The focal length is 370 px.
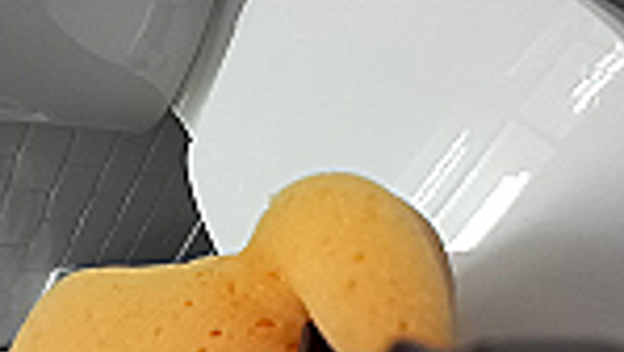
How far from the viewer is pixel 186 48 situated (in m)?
0.501

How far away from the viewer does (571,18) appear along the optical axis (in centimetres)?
21.2

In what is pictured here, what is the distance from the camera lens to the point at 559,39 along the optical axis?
215 mm

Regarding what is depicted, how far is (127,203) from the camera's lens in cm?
84.5

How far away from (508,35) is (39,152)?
2.541ft

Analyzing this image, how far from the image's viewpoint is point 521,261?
0.216 metres

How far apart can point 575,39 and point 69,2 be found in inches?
19.58

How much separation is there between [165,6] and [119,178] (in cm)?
46.4

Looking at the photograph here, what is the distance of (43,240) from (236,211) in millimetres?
671

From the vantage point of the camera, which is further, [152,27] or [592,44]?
[152,27]

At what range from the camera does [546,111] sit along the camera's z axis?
0.216 meters

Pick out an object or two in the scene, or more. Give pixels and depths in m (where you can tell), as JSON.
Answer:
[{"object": "glossy lid", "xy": [416, 106], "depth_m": 0.265}, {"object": "sponge", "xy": [261, 287]}]

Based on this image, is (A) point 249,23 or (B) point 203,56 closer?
(A) point 249,23

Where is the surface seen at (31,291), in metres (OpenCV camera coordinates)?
(-0.687, 0.283, 0.850)

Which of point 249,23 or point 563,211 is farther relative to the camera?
point 249,23

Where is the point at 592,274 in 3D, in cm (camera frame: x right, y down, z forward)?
(14.3, 5.0, 19.7)

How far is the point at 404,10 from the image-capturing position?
0.906ft

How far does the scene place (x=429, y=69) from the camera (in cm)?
26.2
